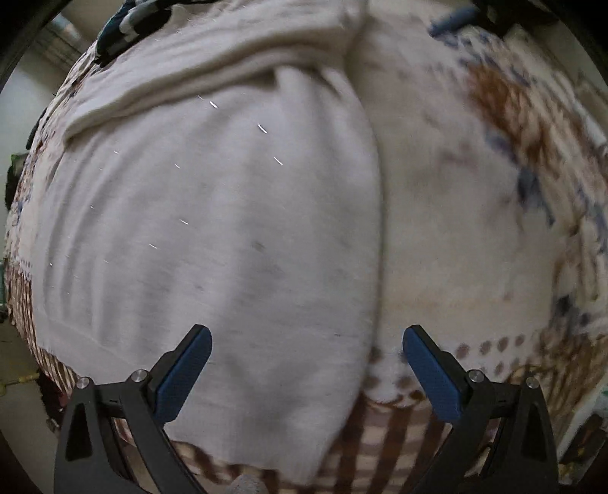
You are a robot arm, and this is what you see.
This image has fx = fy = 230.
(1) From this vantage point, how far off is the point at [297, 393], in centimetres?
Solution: 13.6 cm
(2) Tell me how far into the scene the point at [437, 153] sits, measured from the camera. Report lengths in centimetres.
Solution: 14.1 cm
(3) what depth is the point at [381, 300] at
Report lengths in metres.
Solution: 0.137 m
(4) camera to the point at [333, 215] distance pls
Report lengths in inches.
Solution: 5.7 in
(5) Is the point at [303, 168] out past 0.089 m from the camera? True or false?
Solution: true
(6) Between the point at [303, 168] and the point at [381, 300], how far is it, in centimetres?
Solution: 9.7 cm
